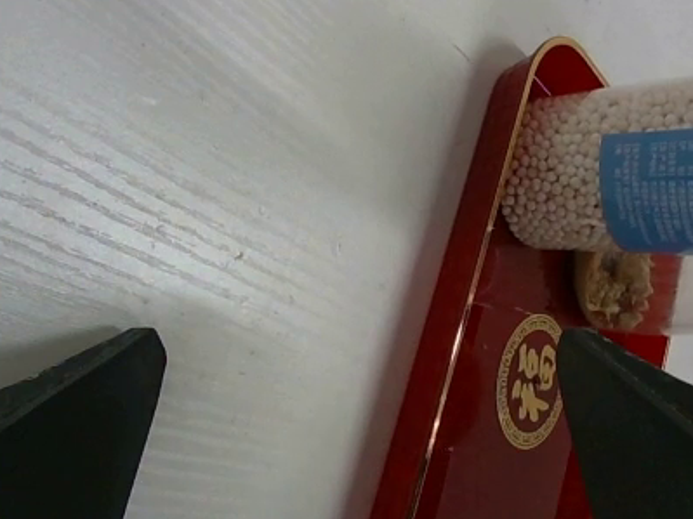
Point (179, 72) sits sixteen centimetres from the camera.
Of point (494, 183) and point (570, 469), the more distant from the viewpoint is point (570, 469).
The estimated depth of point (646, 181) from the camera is twenty centimetres.
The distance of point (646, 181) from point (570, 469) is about sixteen centimetres.
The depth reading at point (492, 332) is twenty-five centimetres.
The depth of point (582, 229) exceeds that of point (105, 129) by eight centimetres.
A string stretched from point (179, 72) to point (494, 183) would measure ten centimetres.
